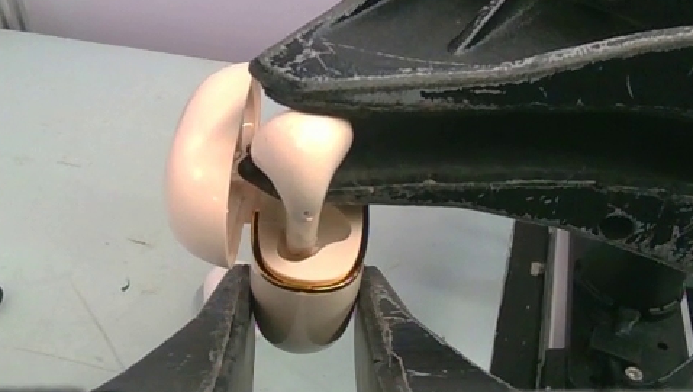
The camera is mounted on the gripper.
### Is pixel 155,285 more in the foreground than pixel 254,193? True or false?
false

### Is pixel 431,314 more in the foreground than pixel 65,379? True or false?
false

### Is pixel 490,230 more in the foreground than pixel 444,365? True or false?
false

